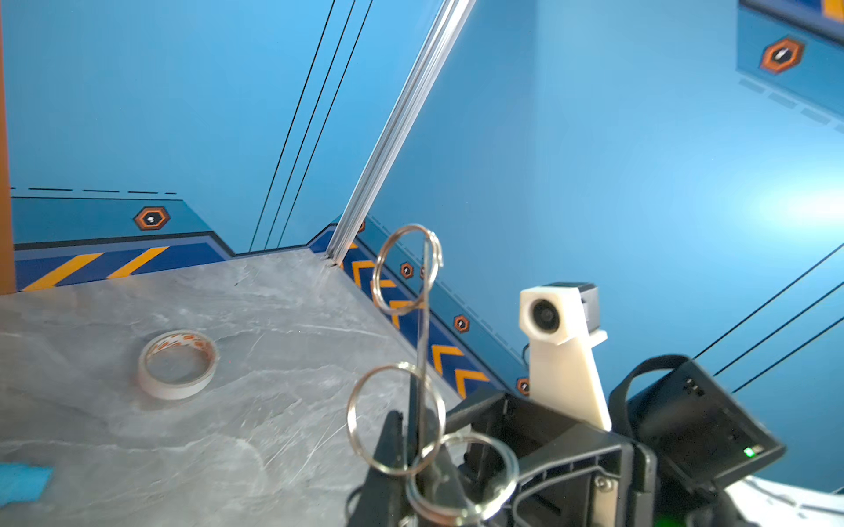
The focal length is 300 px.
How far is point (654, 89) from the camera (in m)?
0.506
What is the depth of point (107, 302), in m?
0.448
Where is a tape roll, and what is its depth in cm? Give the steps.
Pixel: (191, 339)
Opposite edges: (178, 330), (178, 399)
Apparent size = 399 - 330 = 69 px
Actual size ~ 9.8 cm
Distance = focal length * actual size / apparent size = 300 * 9.8 / 69 = 42.6 cm
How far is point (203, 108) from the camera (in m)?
0.433
